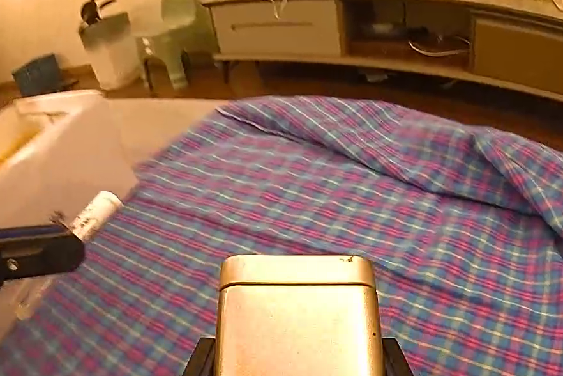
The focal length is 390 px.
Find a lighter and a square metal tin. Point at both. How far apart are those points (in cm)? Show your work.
Lighter: pixel (96, 211), depth ≈ 17.7 cm
Square metal tin: pixel (298, 343), depth ≈ 9.9 cm
Gap across the image ≈ 10.8 cm
Depth gap = 17.7 − 9.9 = 7.8 cm
Straight-line distance = √(gap across the image² + depth gap²) = √(10.8² + 7.8²) = 13.3 cm
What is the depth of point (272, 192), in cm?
36.6
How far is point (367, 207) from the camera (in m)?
0.333
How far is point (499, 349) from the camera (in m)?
0.221
